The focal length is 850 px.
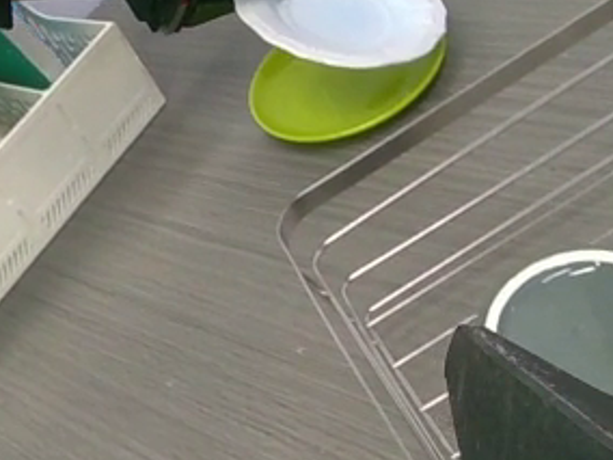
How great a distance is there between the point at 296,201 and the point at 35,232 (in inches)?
8.74

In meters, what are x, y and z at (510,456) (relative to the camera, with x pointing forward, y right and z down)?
(0.124, 0.029, 0.033)

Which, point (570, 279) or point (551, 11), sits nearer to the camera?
point (570, 279)

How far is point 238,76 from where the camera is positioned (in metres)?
0.704

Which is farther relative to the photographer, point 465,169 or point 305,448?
point 465,169

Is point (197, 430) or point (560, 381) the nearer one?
point (560, 381)

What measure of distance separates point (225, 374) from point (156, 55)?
1.234 ft

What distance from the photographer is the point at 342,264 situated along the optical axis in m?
0.532

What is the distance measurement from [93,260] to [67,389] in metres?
0.112

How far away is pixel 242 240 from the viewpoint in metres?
0.577

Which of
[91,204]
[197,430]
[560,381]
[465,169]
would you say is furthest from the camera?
[91,204]

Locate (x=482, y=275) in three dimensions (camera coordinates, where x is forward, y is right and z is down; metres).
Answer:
(0.488, 0.098, 0.026)

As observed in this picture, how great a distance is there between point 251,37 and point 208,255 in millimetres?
240

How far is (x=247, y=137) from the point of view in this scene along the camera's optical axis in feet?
2.124

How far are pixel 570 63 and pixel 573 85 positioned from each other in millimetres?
22

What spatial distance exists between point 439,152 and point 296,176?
3.95 inches

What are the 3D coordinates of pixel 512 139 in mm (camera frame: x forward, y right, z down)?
(547, 127, -56)

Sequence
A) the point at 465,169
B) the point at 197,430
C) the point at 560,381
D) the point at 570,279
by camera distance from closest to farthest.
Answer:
the point at 560,381, the point at 570,279, the point at 197,430, the point at 465,169

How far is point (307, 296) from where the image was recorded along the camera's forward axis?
52.6 centimetres

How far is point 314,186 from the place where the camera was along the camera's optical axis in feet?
1.846

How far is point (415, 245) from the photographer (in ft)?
1.704

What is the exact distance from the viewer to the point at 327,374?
48.3 cm

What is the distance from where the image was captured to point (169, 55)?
0.767m
